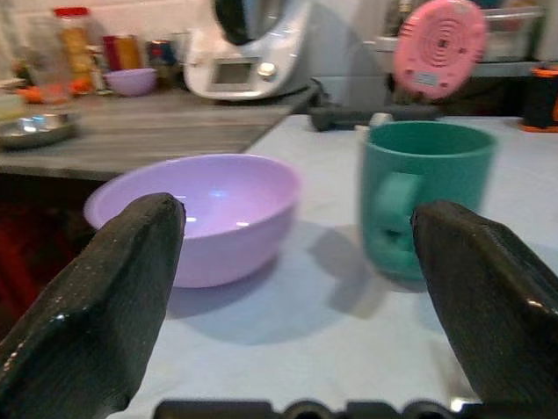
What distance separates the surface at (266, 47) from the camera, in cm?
75.8 cm.

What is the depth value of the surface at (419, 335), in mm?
196 mm.

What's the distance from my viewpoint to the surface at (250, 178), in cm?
29.2 cm.

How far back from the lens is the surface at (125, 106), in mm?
862 mm.

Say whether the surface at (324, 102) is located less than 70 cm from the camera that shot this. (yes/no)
No.

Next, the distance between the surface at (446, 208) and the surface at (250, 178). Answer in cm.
21.4 cm.

